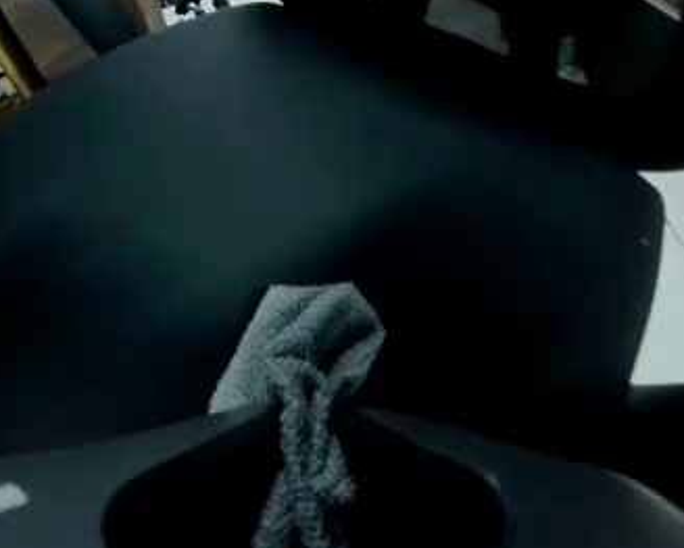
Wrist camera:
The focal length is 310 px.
- What's the z-distance of the grey cloth at pixel column 301, row 463 from the camera? Give it in metres.
- 0.093 m, roughly.
- Report the depth value at the spot at column 211, row 442. Give it in metres.
- 0.070 m, roughly.
- I want to know how far the grey cloth at pixel column 301, row 463 is from the spot at column 288, row 405. Give it in metres.
- About 0.019 m apart.
- Does the camera see the spot at column 247, row 426 from a shorter distance than the spot at column 105, row 78?
- Yep
- In the actual world, the spot at column 78, row 463 is how far from the spot at column 211, row 442? Give it in metres.
- About 0.031 m, straight-line.
- Work out how far the spot at column 78, row 463 is from the camera's viewpoint. Give it in metres.
- 0.049 m.
- Is the spot at column 65, row 469 farther from the camera than the spot at column 288, row 405?
- Nope
- Please report the distance between the lens and the spot at column 99, row 88. Give it in metres.
- Approximately 0.199 m.
